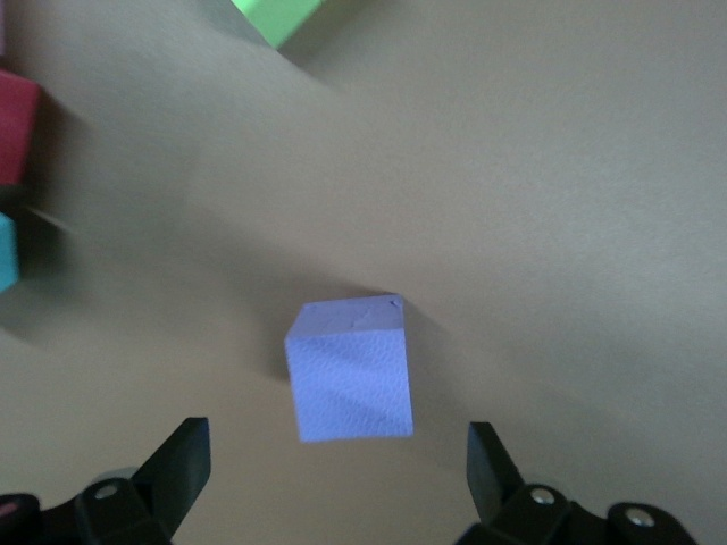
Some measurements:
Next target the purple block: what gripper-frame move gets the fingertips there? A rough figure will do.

0 cm to the right, 1 cm up, 5 cm forward.

